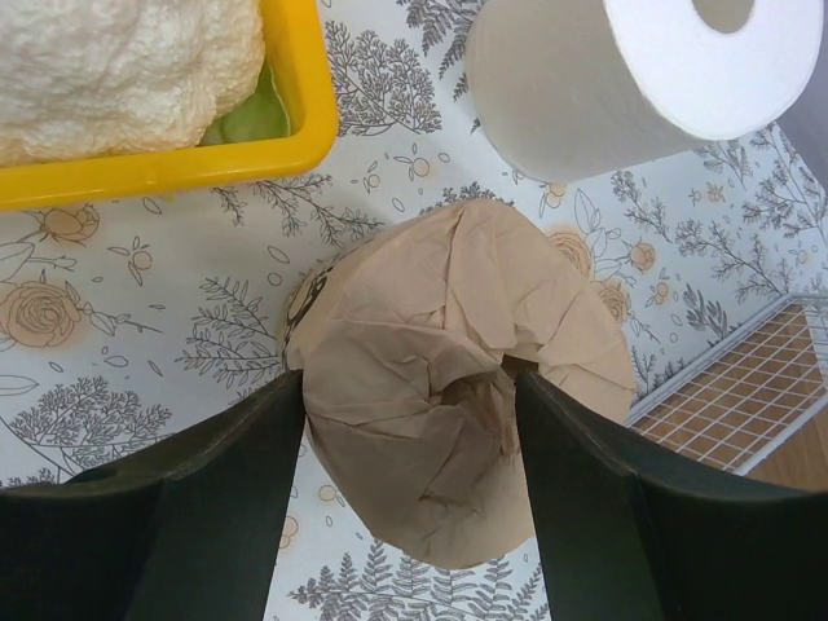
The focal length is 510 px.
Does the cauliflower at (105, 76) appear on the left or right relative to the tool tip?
left

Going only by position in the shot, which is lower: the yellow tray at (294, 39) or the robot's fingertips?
the robot's fingertips

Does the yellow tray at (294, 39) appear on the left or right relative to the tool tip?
left

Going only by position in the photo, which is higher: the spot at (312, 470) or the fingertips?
the fingertips

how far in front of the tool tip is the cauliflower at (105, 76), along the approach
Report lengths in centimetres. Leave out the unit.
6.2

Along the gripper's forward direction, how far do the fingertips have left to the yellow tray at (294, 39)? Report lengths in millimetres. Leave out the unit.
99

